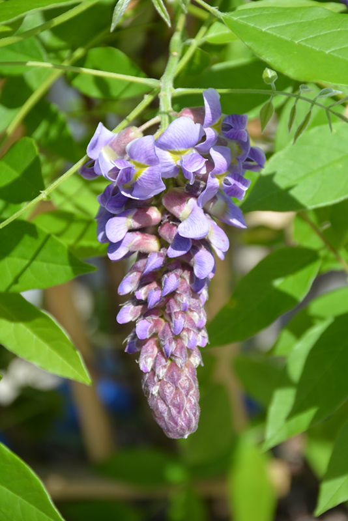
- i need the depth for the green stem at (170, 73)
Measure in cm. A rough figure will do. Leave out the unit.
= 25
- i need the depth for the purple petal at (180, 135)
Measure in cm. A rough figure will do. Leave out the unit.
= 23
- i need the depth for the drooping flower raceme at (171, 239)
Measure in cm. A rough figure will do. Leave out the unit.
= 24
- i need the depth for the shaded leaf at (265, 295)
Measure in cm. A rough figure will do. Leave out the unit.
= 32
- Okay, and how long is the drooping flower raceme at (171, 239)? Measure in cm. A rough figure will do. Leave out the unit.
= 10
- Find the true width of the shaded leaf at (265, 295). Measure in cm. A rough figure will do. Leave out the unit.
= 2
